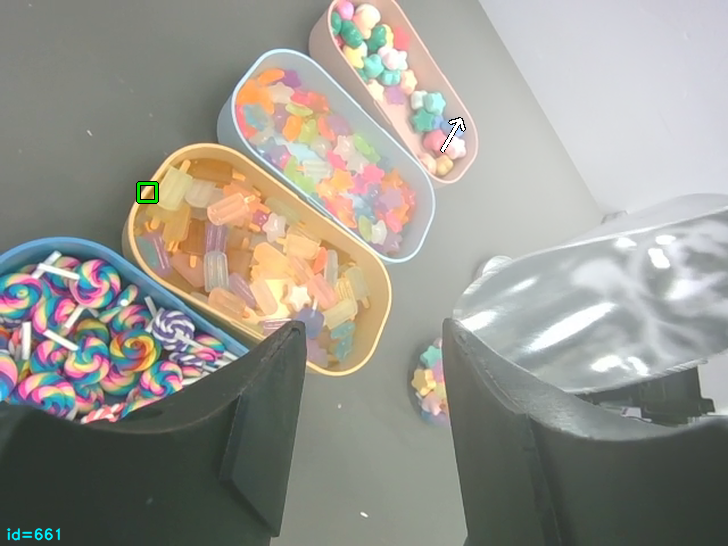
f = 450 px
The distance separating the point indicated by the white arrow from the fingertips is 14 in.
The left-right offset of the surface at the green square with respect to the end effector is 5 in to the left.
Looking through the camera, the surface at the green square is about 10 in away.
